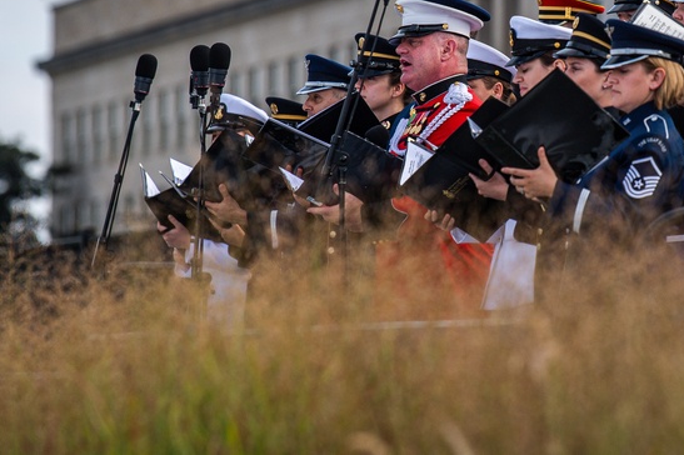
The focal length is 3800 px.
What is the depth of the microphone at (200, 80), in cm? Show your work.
Edge pixels: (199, 44), (198, 108)
True size across the line of sight ≈ 31.4 cm
Apparent size = √((199 - 198)² + (108 - 44)²) = 64 px
Depth = focal length · true size / apparent size = 3800 · 31.4 / 64 = 1864.4 cm
